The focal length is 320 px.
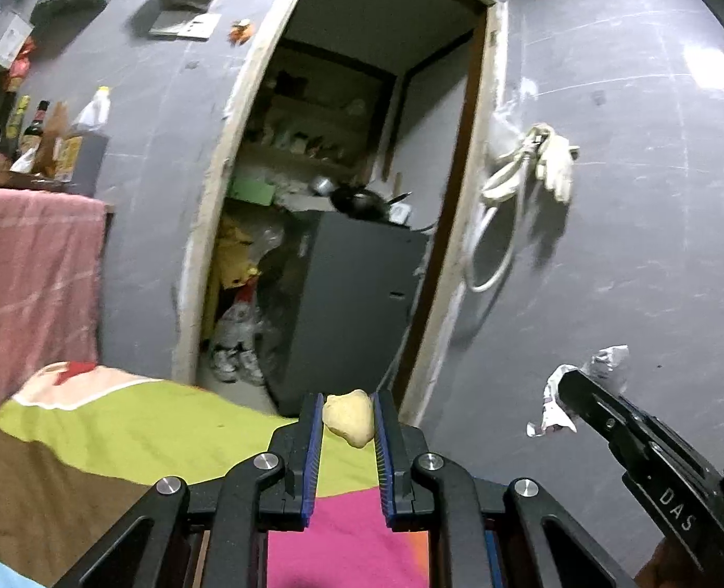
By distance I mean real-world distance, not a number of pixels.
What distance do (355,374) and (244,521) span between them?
4.173 ft

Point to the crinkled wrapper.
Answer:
(603, 369)

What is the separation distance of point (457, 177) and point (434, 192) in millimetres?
452

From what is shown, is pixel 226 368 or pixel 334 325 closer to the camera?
pixel 334 325

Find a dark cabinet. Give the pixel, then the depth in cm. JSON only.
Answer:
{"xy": [348, 307], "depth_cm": 121.8}

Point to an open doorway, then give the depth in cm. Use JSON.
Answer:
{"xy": [343, 202], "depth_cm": 137.4}

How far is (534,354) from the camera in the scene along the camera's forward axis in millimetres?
747

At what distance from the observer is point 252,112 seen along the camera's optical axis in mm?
1678

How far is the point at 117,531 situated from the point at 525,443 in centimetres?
87.9

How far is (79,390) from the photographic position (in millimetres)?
255

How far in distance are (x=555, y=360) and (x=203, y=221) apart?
0.904 m

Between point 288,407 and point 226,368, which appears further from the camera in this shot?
point 226,368

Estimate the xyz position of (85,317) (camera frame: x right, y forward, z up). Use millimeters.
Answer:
(-534, 444, -32)

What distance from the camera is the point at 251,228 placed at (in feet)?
5.781

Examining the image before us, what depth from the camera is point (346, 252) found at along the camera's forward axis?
1.169m

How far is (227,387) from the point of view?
4.344ft

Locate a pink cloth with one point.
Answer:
(10, 280)

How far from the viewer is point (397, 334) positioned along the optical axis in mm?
1335

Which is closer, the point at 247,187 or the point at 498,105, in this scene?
the point at 498,105

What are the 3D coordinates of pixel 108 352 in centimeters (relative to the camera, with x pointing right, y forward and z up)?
(-61.9, 58.8, -13.1)

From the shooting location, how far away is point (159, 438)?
0.256 m

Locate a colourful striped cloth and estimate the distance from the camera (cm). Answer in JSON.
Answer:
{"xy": [145, 436], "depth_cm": 24.8}
